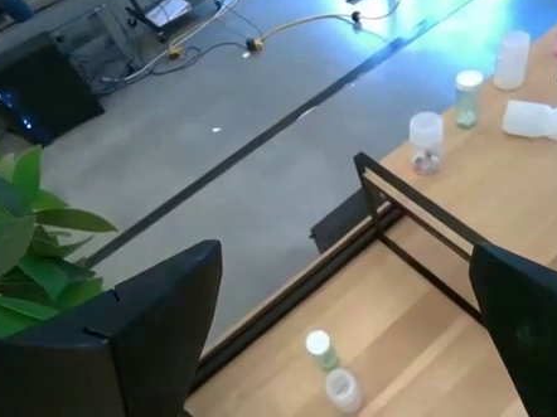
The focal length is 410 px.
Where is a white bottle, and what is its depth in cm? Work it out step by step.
Location: (531, 120)
Endpoints: (535, 136), (540, 104)
Span in the image = √((540 − 535)² + (136 − 104)²) = 32 px
Actual span ≈ 3.4 cm
Depth = focal length × actual span / span in the image = 410 × 3.4 / 32 = 43.6 cm
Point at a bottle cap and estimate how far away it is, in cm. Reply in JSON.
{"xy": [470, 78], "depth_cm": 42.2}
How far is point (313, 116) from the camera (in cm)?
211.5
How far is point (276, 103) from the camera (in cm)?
225.4
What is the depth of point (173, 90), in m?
2.579
